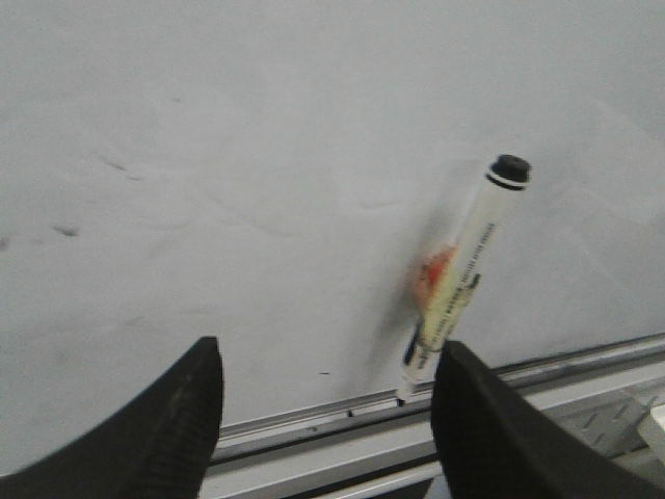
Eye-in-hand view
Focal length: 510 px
For this image, determine the depth of the marker seen at (463, 269).
A. 206 millimeters
B. 120 millimeters
A
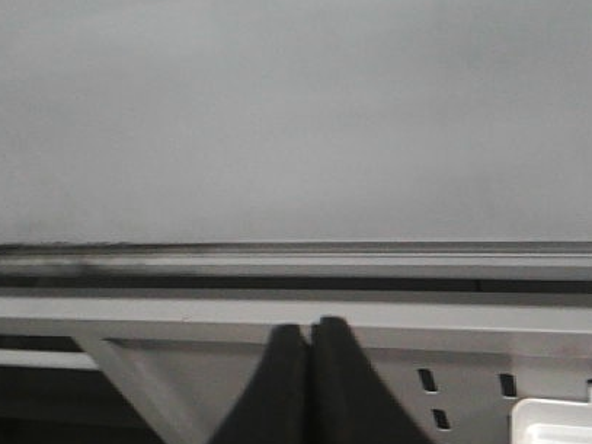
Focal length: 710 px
For this image, determine the depth of the bare whiteboard seen at (309, 38).
A. 217 millimeters
B. 144 millimeters
C. 329 millimeters
A
